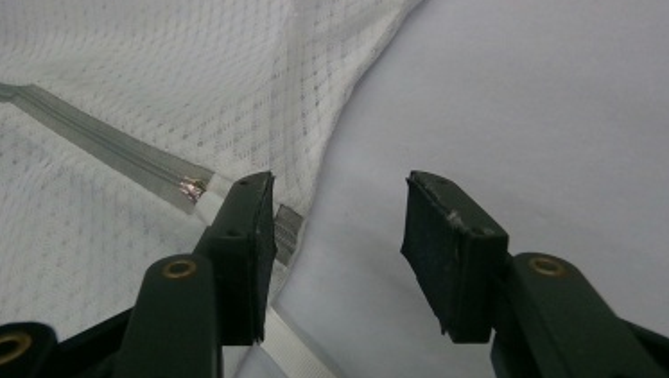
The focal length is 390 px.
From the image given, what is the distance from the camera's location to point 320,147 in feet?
0.504

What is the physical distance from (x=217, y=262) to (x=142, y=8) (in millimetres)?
191

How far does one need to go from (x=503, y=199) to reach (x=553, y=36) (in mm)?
77

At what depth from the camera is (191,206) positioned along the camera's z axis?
0.466 feet

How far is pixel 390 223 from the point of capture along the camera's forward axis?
138 mm

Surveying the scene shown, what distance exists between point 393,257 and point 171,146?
0.102 metres

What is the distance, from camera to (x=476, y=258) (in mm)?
73

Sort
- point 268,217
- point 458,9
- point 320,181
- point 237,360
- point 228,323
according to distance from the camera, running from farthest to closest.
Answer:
point 458,9 → point 320,181 → point 237,360 → point 268,217 → point 228,323

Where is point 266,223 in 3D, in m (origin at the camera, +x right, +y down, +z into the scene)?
(-0.016, 0.008, 0.090)

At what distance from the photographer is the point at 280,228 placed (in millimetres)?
141

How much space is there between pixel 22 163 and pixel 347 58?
0.513 ft

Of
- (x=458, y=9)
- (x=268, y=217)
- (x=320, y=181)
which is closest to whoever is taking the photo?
(x=268, y=217)

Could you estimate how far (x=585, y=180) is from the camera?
134 mm

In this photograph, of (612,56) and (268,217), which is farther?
(612,56)

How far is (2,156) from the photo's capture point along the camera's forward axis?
6.98 inches

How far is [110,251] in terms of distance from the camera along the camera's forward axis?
5.76 inches

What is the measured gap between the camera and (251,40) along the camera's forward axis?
0.182 m

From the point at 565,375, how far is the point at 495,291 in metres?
0.024

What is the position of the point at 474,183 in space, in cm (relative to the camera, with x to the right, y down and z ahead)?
(4.9, -0.2, 14.0)

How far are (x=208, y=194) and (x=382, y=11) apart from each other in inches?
4.44

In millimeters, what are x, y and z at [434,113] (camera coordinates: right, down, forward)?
(39, -29, 154)

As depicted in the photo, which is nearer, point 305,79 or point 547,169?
point 547,169

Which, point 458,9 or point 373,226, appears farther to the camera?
point 458,9
